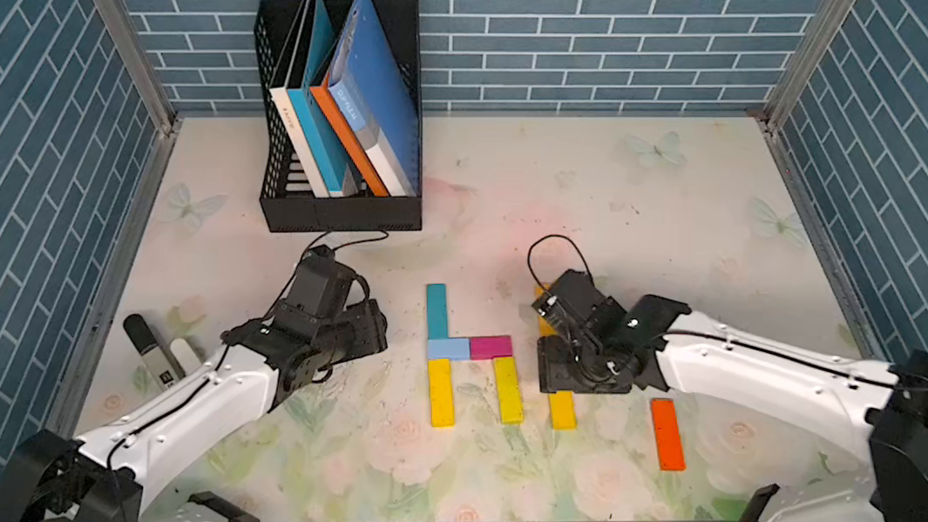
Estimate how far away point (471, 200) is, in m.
1.11
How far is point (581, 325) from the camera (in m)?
0.68
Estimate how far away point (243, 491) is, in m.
0.81
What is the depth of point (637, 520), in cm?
79.6
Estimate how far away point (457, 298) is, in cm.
98.7
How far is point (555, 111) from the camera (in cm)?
128.4
